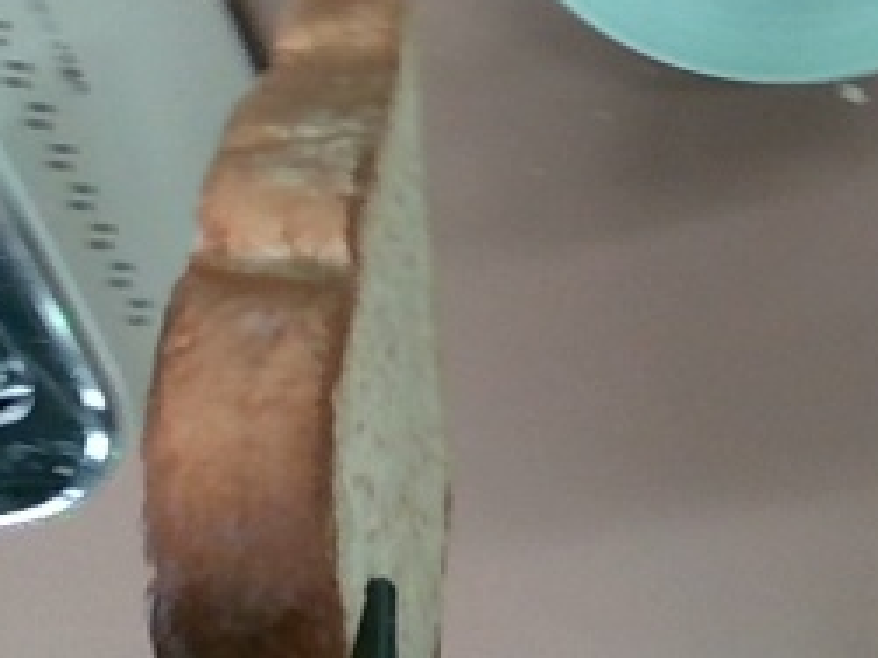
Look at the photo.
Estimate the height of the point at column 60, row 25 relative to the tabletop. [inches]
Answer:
5
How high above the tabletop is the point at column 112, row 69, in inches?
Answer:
4
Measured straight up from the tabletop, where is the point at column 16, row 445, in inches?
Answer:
7
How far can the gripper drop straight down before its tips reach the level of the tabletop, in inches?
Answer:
13
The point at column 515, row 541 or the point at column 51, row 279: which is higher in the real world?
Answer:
point at column 51, row 279
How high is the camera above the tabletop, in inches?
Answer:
18
